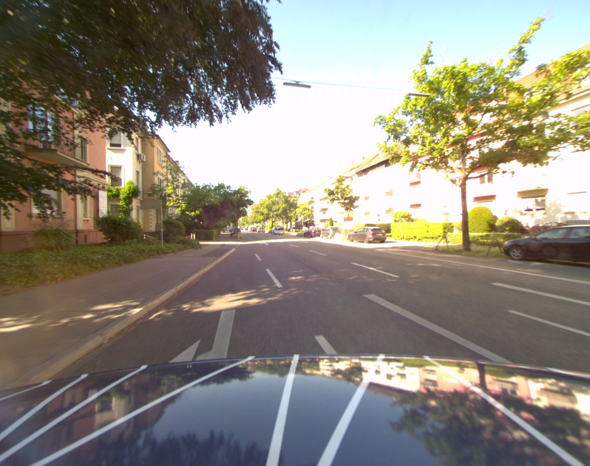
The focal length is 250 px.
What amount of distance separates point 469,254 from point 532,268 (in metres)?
3.53

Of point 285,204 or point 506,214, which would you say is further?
point 285,204

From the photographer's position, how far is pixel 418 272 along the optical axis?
8.28 meters

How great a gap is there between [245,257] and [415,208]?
27.4 m

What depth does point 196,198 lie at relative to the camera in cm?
2796

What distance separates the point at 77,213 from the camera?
14.6 m

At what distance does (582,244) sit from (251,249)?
17.1 metres

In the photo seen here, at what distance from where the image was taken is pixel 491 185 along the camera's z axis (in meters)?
22.9

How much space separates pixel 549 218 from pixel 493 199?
15.5ft

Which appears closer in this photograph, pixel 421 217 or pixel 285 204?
pixel 421 217

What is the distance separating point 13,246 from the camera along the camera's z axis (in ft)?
33.6

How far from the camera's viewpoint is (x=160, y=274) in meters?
8.89

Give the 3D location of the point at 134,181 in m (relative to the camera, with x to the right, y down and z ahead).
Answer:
(-16.05, -5.19, 25.30)

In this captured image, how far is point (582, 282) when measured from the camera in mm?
6867

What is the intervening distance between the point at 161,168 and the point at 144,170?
2976 mm

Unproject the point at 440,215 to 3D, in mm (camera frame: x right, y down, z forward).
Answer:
(17069, -2059, 29401)

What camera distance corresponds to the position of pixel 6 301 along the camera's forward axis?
5.53 metres

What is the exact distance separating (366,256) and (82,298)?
10852 millimetres

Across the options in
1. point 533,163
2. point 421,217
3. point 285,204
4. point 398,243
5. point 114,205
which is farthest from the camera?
point 285,204

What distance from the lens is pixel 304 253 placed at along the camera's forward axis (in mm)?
15175

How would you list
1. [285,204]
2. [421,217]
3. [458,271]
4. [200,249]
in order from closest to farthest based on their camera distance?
[458,271] → [200,249] → [421,217] → [285,204]

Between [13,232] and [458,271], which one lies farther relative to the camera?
[13,232]

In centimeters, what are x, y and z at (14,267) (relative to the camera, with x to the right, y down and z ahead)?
(-797, 99, 729)
